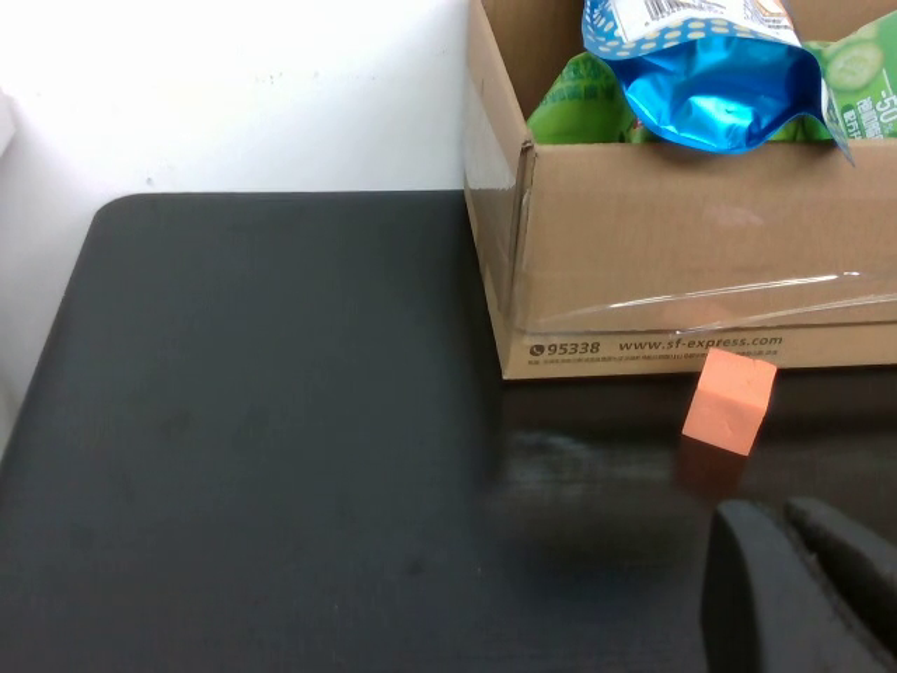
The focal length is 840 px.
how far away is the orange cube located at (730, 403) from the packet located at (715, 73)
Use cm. Around 17.1 centimetres, point to point.
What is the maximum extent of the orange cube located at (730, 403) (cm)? I make the orange cube located at (730, 403) about 5.0 centimetres.
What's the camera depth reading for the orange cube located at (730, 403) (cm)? The camera is 45.1 centimetres from the orange cube located at (730, 403).
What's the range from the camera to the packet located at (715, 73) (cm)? The packet located at (715, 73) sits about 37.8 centimetres away.
